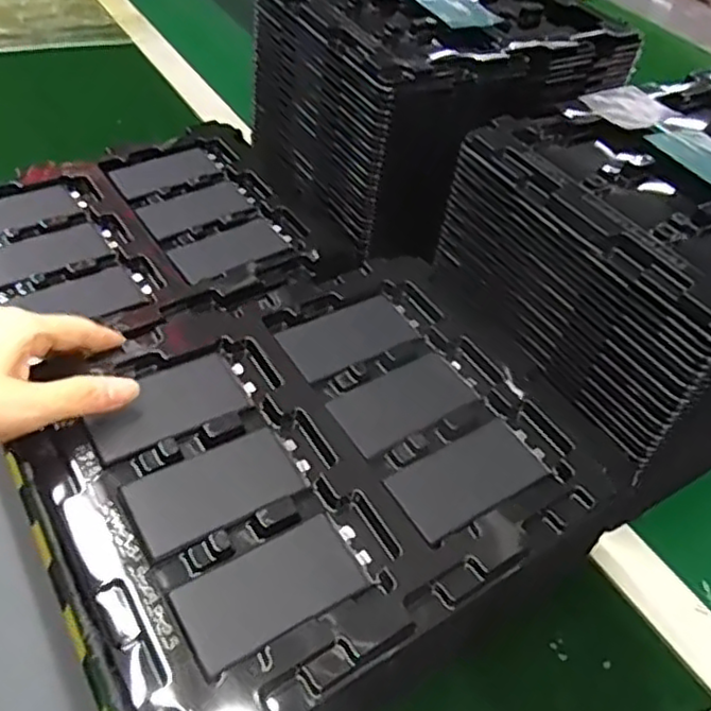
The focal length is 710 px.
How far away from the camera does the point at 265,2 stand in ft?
1.989

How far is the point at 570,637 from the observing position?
0.431m

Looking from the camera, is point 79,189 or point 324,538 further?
point 79,189

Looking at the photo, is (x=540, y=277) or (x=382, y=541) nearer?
(x=382, y=541)

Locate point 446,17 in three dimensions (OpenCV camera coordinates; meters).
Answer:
(0.075, -0.281, 0.588)

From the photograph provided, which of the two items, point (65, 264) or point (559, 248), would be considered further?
point (65, 264)

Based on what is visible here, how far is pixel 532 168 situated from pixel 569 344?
0.112 metres

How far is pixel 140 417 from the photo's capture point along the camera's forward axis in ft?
1.229

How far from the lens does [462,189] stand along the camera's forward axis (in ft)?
1.586

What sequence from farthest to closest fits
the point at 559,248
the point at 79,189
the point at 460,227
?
1. the point at 79,189
2. the point at 460,227
3. the point at 559,248

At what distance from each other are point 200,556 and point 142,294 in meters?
0.228

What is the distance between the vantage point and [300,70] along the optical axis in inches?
23.22

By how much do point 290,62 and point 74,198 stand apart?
8.39 inches

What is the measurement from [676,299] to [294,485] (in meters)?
0.221

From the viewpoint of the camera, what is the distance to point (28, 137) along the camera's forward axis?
883mm

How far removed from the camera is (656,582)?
0.456m

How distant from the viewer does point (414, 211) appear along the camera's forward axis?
0.710 metres

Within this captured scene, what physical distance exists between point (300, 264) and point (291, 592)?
0.270 meters

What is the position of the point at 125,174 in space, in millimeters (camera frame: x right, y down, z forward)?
(-190, -150, 585)

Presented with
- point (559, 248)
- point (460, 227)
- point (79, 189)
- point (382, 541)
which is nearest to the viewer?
point (382, 541)

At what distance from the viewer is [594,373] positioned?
17.04 inches

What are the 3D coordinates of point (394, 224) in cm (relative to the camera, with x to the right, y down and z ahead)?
(4.0, -13.4, 72.4)

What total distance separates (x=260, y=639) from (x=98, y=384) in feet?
0.483
